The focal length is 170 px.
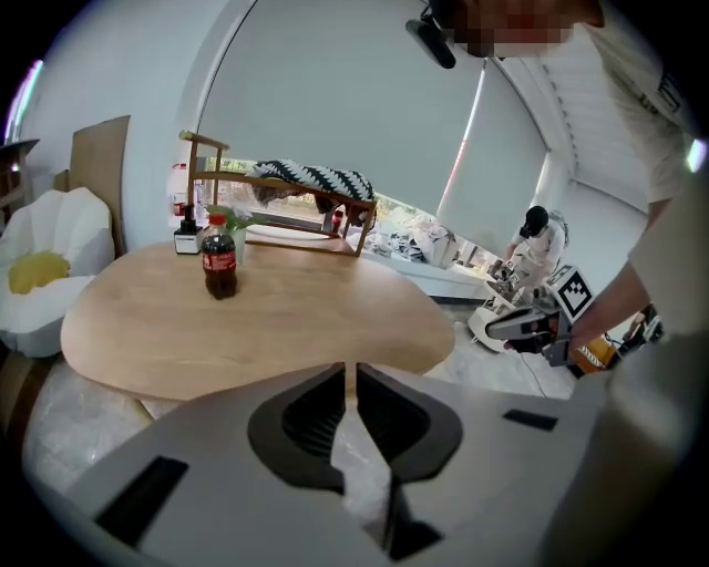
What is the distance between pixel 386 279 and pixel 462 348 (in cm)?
101.7

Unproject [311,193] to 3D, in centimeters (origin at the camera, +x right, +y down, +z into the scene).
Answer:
(-14.3, -30.5, 51.1)

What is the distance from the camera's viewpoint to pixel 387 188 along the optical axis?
1.04m

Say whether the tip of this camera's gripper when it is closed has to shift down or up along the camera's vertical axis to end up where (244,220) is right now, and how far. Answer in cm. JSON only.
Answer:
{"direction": "up", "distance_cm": 21.5}

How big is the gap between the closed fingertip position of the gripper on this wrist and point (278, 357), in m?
0.18

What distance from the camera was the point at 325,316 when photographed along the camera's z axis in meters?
0.35

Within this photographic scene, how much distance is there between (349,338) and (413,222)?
123.6cm

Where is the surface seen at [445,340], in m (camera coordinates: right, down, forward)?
(0.234, 0.145, 0.389)

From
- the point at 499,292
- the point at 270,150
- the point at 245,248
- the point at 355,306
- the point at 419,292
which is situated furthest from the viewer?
the point at 499,292

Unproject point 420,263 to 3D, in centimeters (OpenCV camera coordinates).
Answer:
(50.2, -16.3, 122.8)

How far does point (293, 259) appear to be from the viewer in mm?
523

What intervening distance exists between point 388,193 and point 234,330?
45.74 inches

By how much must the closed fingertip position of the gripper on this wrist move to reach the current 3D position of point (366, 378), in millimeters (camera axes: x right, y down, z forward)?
(-1, 5, -14)

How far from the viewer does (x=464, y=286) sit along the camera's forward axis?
160.4 centimetres

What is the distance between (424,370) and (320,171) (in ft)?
1.99

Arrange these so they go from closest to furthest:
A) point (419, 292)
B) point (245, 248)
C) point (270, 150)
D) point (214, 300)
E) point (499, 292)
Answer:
1. point (214, 300)
2. point (245, 248)
3. point (419, 292)
4. point (270, 150)
5. point (499, 292)

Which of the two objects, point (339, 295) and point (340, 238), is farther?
point (340, 238)

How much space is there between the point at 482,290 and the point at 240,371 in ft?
7.80

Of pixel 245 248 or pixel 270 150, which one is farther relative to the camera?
pixel 270 150

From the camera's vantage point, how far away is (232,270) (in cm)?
27.4

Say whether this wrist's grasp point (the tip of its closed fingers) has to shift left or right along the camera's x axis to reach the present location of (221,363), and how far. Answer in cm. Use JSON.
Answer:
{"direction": "left", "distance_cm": 19.7}

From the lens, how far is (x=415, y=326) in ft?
1.34

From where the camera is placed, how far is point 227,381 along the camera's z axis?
0.564 ft

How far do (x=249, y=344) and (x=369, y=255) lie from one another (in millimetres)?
912

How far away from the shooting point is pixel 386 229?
144.8cm

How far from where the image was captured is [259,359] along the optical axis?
0.716 ft

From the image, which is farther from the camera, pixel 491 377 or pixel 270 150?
pixel 491 377
